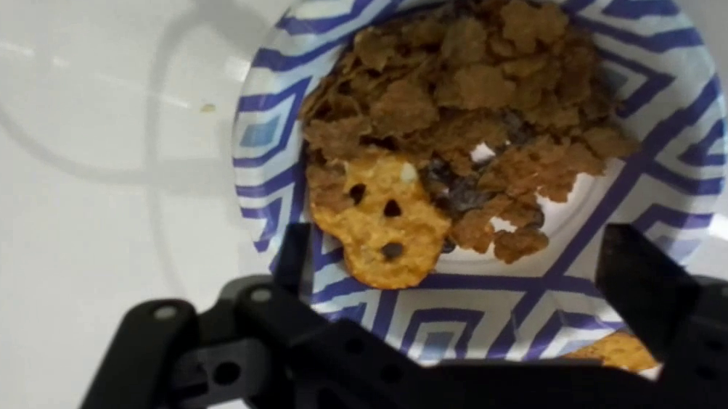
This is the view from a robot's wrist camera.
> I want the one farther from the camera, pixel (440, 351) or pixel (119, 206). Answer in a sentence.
My answer is pixel (119, 206).
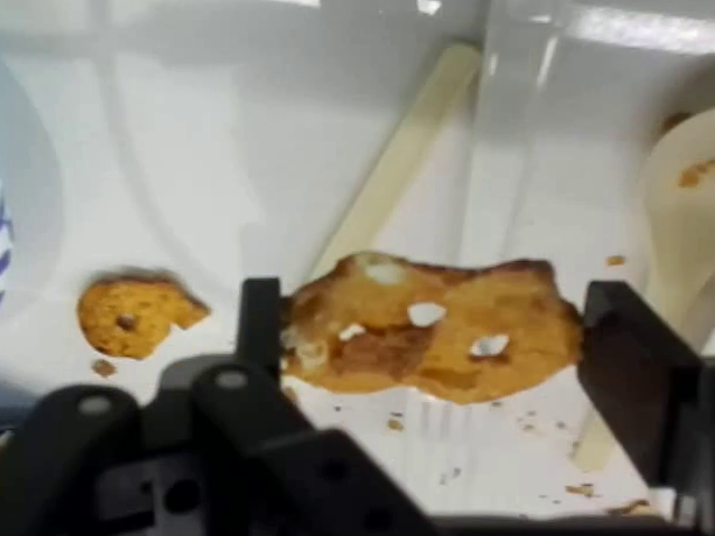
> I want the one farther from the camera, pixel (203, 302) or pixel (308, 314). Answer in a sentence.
My answer is pixel (203, 302).
